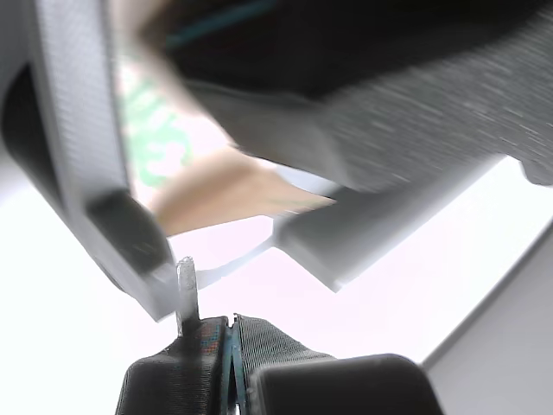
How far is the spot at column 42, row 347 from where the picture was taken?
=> The spot at column 42, row 347 sits about 18.6 centimetres away.
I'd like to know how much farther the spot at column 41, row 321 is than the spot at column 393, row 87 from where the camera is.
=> by 11.4 centimetres
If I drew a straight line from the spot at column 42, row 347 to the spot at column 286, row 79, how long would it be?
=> ~15.8 centimetres
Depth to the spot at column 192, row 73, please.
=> Approximately 7.4 centimetres.
